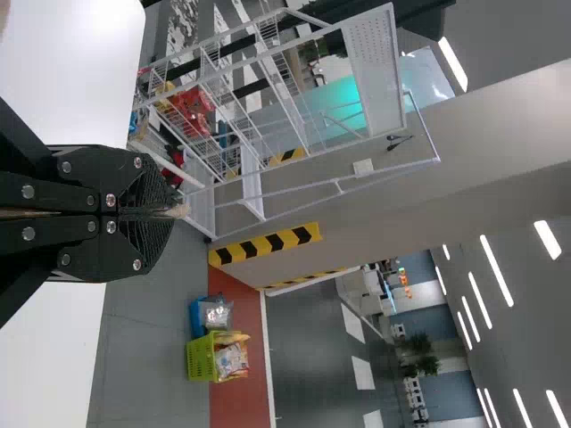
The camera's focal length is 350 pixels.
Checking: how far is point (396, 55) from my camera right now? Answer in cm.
143.8 cm.
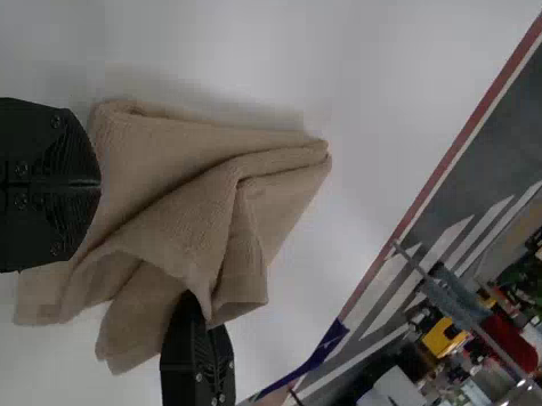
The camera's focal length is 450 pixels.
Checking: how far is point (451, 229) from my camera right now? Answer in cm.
478.4 cm.
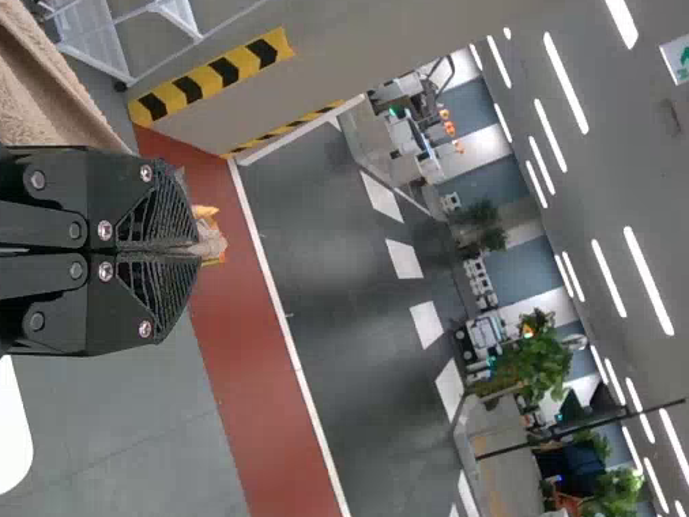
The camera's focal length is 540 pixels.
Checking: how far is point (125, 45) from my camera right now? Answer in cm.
246.0 cm.
